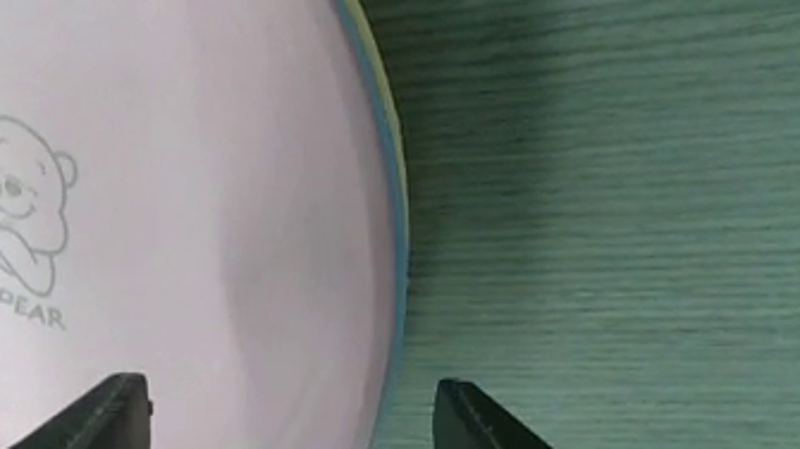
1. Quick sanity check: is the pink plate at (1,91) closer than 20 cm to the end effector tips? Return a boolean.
true
